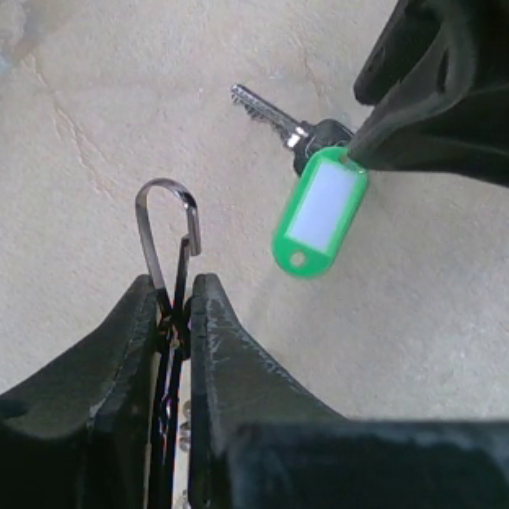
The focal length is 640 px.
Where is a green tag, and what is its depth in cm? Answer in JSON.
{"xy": [330, 186], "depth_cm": 22.4}
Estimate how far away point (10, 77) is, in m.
0.23
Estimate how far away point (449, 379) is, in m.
0.22
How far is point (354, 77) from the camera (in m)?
0.24
